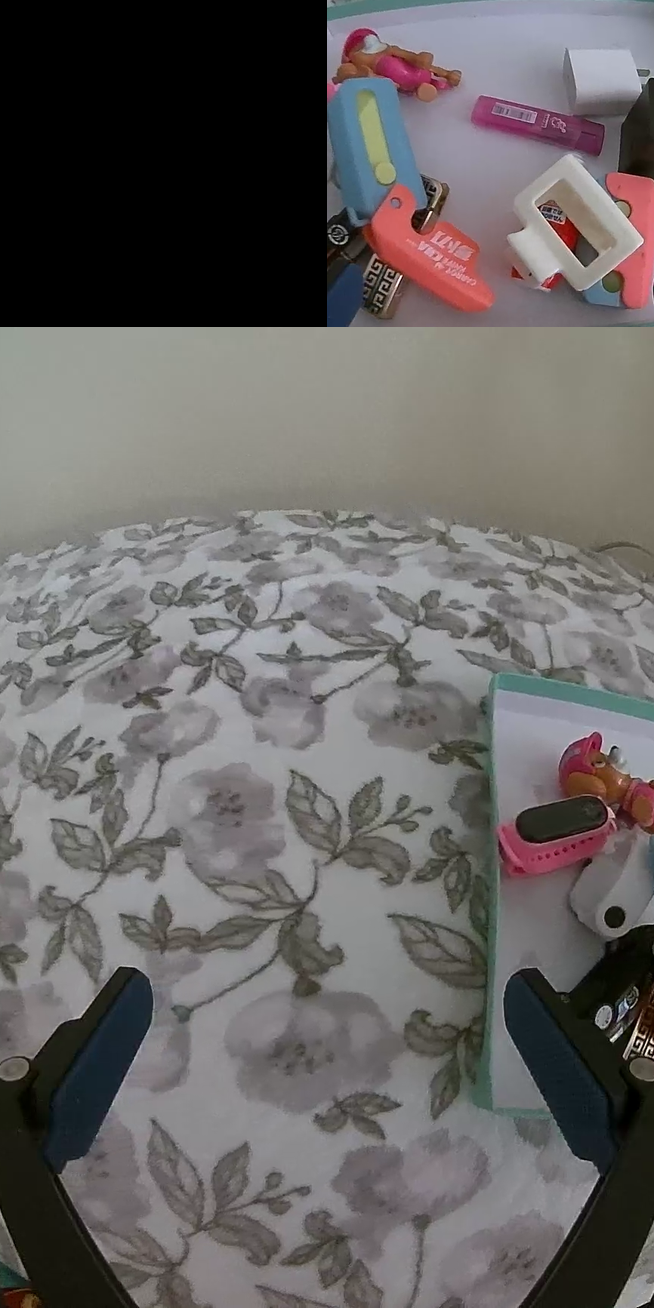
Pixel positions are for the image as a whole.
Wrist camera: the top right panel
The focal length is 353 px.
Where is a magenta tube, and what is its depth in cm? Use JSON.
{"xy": [534, 123], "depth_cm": 20.3}
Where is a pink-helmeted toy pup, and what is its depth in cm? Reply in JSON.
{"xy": [391, 69], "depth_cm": 19.3}
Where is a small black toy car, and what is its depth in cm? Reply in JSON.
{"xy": [327, 243], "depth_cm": 15.9}
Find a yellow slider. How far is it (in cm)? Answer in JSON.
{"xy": [370, 146], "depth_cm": 15.1}
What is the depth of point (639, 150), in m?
0.168
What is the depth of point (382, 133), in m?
0.158
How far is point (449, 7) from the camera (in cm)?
25.0
